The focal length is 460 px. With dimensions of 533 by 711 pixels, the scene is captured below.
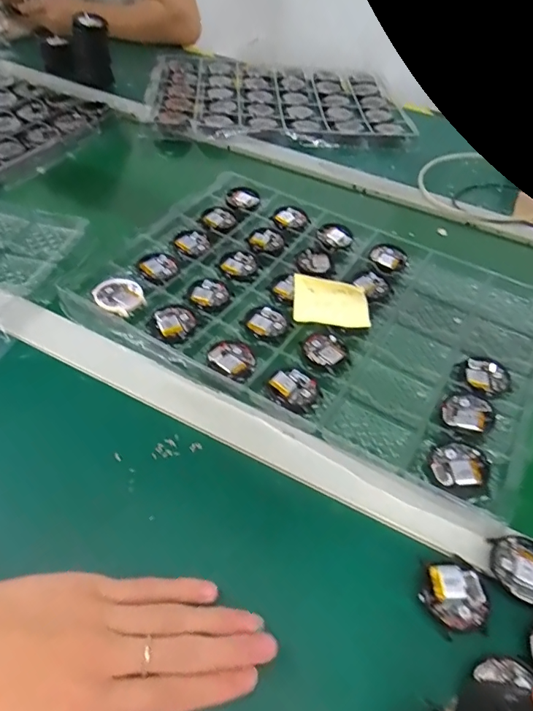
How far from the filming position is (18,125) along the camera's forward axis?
69.6 centimetres

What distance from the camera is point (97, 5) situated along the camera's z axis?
0.98m

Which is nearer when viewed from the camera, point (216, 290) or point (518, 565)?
point (518, 565)

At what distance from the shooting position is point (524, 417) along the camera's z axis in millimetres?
388

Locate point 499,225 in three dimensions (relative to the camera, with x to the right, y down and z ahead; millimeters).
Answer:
(312, -175, 613)

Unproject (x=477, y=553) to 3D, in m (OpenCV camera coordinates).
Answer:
(0.147, 0.138, 0.318)

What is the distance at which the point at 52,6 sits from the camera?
98.6 cm

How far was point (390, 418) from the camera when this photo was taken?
1.312 ft

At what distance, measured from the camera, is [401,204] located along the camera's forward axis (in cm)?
63.5

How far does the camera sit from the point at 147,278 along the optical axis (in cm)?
48.8

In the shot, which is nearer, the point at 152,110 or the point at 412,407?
the point at 412,407

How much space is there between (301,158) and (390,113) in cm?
22.6

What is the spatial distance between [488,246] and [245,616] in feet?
1.73

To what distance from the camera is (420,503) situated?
1.121 ft

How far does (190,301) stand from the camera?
1.553ft

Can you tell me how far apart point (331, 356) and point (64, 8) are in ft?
3.50

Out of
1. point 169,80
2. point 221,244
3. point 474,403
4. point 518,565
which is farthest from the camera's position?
point 169,80

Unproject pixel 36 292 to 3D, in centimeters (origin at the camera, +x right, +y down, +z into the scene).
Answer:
(-22.9, -6.3, 45.7)

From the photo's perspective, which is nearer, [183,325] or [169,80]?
[183,325]

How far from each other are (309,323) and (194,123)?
450mm

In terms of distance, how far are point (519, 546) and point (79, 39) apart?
0.99 metres

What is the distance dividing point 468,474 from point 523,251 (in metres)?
0.37

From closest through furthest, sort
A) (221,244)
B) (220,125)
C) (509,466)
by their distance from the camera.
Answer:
(509,466) → (221,244) → (220,125)
